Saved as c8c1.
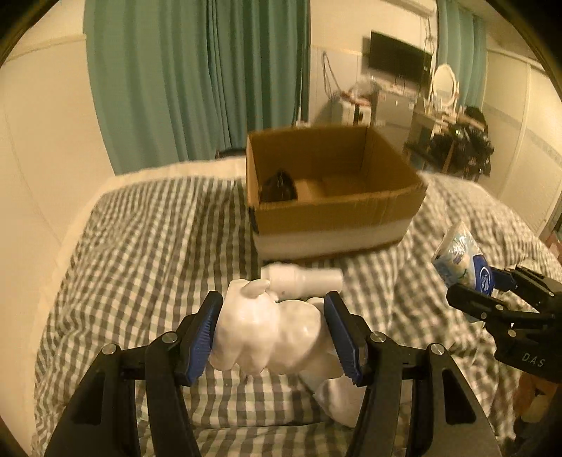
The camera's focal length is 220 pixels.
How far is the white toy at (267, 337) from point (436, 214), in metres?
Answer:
About 0.379 m.
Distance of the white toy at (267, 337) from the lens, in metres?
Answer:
About 0.089 m.
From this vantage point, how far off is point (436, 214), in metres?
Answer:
About 0.306 m.
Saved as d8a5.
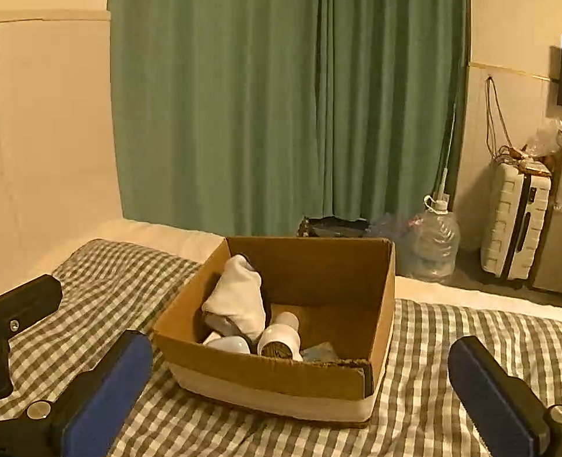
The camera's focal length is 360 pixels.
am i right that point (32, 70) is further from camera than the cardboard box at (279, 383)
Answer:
Yes.
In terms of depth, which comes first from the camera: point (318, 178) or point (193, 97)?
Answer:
Point (193, 97).
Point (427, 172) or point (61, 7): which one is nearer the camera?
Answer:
Point (61, 7).
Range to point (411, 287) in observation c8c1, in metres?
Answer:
About 0.242 m.
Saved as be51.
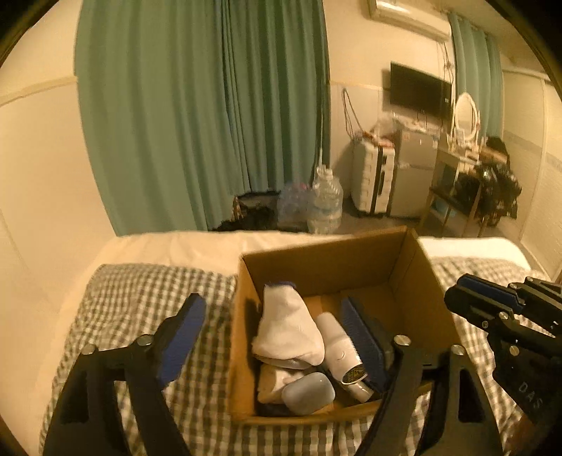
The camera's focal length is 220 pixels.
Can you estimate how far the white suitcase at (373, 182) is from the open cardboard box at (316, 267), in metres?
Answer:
About 1.556 m.
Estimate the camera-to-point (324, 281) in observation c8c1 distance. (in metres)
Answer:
About 0.247 m.
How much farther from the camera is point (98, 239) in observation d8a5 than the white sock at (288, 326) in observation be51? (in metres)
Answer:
0.527 m.
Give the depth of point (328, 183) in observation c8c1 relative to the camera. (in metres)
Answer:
About 0.383 m.
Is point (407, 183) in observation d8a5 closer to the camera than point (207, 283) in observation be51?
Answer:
No.
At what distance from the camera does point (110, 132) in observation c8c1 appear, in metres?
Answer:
About 0.555 m.
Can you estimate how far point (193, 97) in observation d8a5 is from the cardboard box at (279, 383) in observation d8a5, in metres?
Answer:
About 1.082 m.
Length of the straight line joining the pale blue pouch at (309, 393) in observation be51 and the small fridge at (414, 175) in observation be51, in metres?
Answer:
About 1.917 m.
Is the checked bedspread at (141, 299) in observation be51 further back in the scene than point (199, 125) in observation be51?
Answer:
No.
